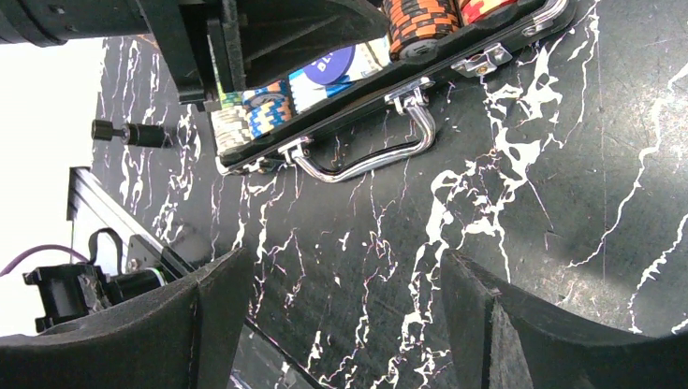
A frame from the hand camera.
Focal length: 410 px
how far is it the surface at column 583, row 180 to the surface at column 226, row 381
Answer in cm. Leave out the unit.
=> 20.1
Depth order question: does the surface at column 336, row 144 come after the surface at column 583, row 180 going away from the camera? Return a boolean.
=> true
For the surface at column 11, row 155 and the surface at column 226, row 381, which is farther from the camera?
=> surface at column 11, row 155
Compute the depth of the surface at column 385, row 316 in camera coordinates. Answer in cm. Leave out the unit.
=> 30.2
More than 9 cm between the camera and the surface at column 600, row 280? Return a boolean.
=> true
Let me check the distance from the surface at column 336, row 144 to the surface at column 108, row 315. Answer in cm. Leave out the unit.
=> 25.3
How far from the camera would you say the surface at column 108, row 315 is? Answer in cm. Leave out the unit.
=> 8.6
